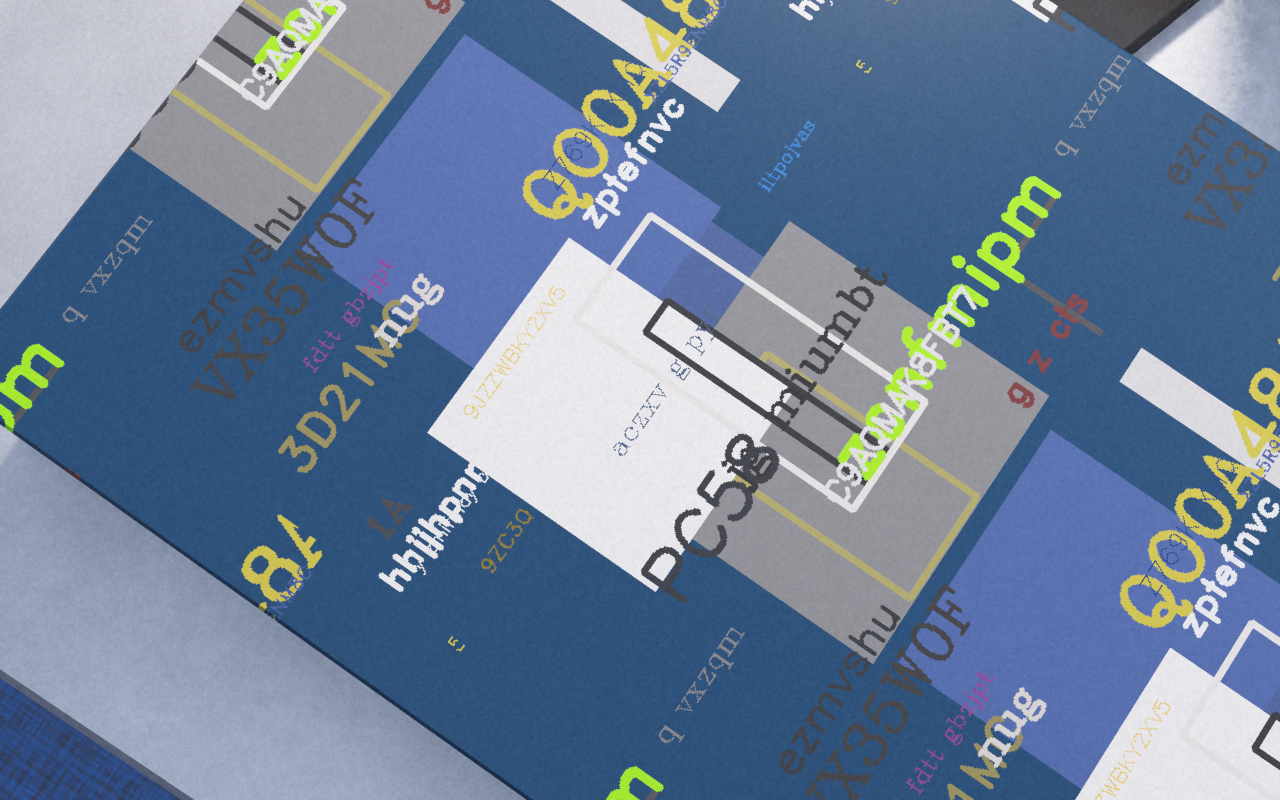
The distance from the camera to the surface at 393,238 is fourteen inches.
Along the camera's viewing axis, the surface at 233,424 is thirteen inches out.
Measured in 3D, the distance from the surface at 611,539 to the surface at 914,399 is three inches.
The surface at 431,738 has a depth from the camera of fifteen inches.
